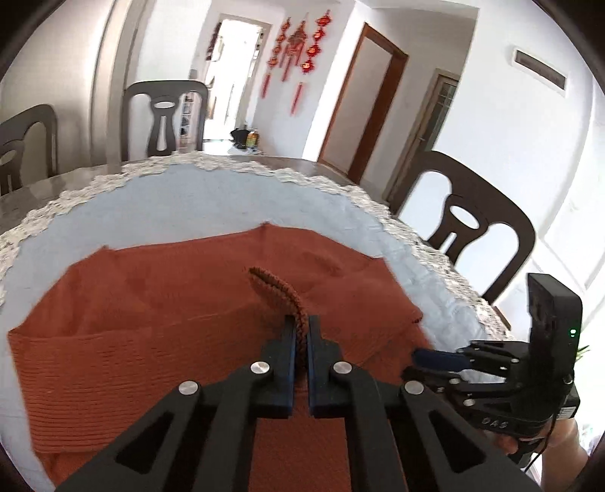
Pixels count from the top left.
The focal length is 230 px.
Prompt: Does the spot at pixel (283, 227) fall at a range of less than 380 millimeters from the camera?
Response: Yes

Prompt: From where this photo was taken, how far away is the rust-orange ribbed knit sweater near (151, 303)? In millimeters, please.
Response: 159

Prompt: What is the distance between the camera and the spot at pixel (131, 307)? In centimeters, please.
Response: 14.8

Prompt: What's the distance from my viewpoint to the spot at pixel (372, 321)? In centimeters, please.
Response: 20.9

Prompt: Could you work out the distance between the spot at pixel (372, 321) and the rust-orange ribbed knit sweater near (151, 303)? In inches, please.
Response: 7.7

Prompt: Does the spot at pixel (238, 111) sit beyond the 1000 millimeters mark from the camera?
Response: Yes

